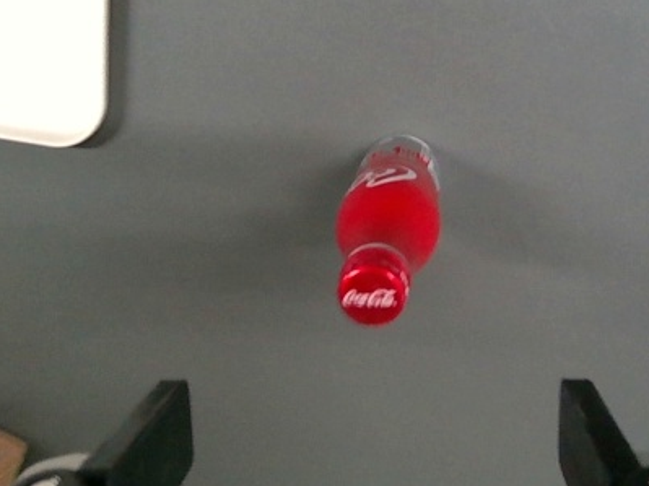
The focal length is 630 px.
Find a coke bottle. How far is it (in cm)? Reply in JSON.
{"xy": [387, 228], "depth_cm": 25.3}
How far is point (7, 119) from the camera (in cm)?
40.1
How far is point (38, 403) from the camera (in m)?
0.453
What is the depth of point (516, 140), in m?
0.396
